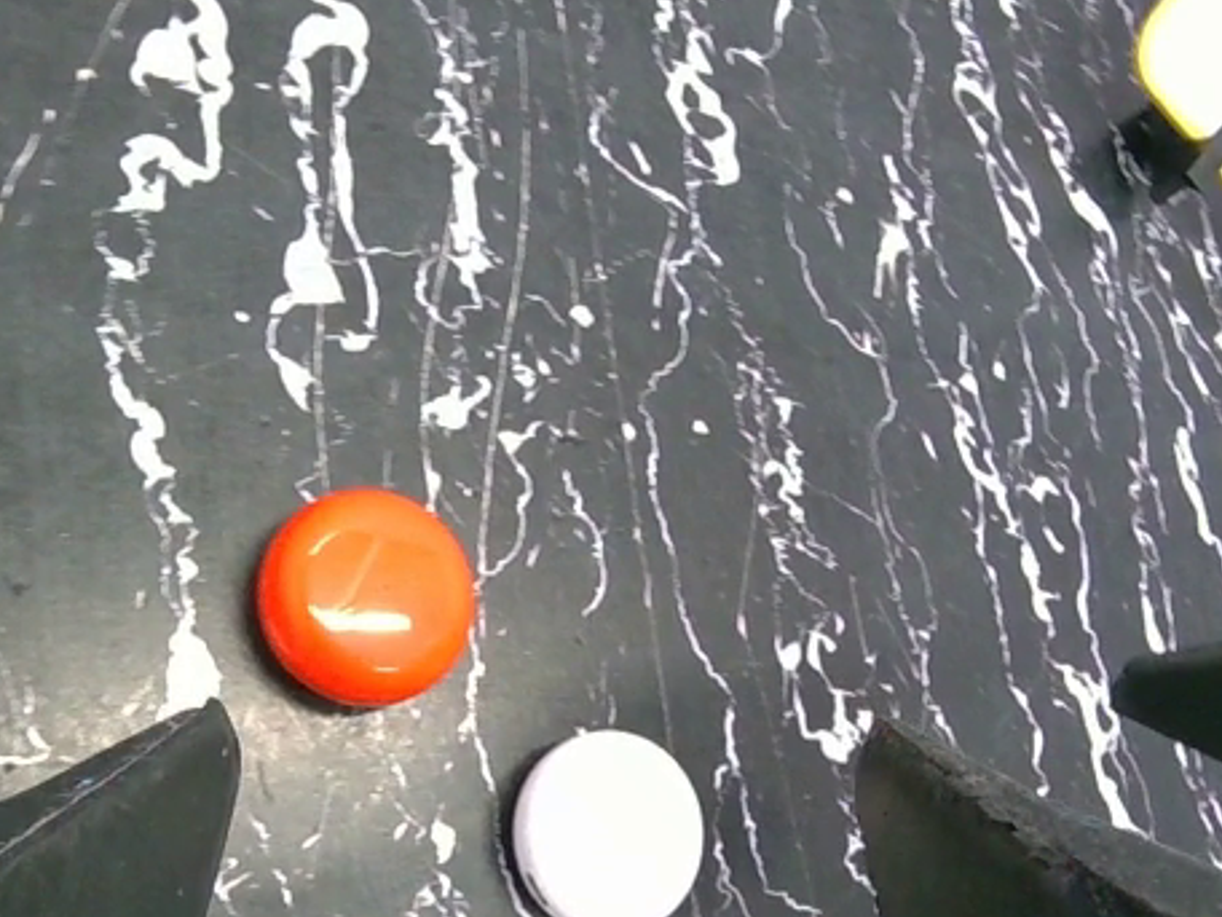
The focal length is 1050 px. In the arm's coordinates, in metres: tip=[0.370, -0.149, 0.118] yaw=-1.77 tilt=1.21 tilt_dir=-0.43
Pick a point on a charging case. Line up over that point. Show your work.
Charging case: pixel (363, 596)
Where the gripper would land: (304, 796)
Error right in the image: about 0.002 m
Error up in the image: about 0.041 m
Image right, in the arm's axes = (cos(yaw), sin(yaw)) = (cos(-1.77), sin(-1.77)) = (-0.198, -0.980)
Image up, in the arm's axes = (-sin(yaw), cos(yaw)) = (0.980, -0.198)
Move = error right * image right + error up * image up = 0.002 * (-0.198, -0.980) + 0.041 * (0.980, -0.198) = (0.040, -0.010) m
Target = tip + move = (0.370, -0.149) + (0.040, -0.010) = (0.410, -0.159) m
Length of the move = sqrt(0.040^2 + (-0.010)^2) = 0.041 m
Lined up to begin with (within 0.02 m)? 0.041 >= 0.02, so no
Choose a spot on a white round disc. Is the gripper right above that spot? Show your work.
White round disc: pixel (612, 829)
Where the gripper would land: (304, 796)
Error right in the image: about 0.071 m
Error up in the image: about -0.005 m
Image right, in the arm's axes = (cos(yaw), sin(yaw)) = (cos(-1.77), sin(-1.77)) = (-0.198, -0.980)
Image up, in the arm's axes = (-sin(yaw), cos(yaw)) = (0.980, -0.198)
Move = error right * image right + error up * image up = 0.071 * (-0.198, -0.980) + (-0.005) * (0.980, -0.198) = (-0.019, -0.069) m
Target = tip + move = (0.370, -0.149) + (-0.019, -0.069) = (0.351, -0.218) m
Length of the move = sqrt((-0.019)^2 + (-0.069)^2) = 0.072 m
Lined up (within 0.02 m)? 0.072 >= 0.02, so no
